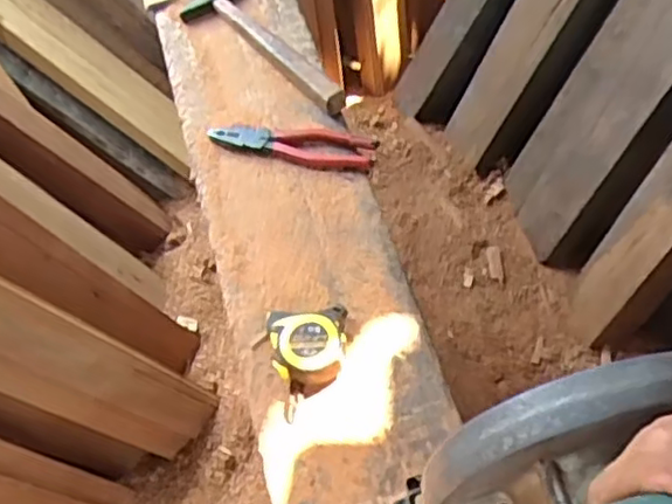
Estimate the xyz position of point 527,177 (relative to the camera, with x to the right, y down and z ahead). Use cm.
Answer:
(34.8, -13.6, 135.0)

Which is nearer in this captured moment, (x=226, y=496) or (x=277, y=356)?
(x=277, y=356)

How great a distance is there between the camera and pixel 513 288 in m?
1.361

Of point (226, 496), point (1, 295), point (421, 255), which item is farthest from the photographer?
point (421, 255)

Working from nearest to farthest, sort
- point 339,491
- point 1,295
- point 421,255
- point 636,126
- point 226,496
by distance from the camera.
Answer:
1. point 339,491
2. point 1,295
3. point 226,496
4. point 636,126
5. point 421,255

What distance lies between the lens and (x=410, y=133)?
1.468 metres

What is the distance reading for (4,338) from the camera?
78.9cm

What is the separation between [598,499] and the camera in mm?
374

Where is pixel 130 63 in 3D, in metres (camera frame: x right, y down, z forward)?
(-0.367, -0.337, 1.346)

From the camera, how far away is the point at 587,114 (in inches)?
47.52

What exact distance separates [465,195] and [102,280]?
72.5 cm

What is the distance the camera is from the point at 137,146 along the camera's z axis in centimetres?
133.4

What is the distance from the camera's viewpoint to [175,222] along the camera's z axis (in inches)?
52.83

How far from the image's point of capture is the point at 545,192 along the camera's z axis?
1.264 metres

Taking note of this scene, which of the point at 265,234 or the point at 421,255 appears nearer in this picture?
the point at 265,234

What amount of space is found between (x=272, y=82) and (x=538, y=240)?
63.8cm

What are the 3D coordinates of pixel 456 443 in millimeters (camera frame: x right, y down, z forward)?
(69, 110, 429)

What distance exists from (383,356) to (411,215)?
29.44 inches

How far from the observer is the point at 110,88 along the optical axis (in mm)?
1278

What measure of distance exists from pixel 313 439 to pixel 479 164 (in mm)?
857

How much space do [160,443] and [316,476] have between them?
410 mm

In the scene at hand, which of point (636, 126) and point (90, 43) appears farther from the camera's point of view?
point (90, 43)

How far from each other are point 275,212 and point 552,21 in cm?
68.1
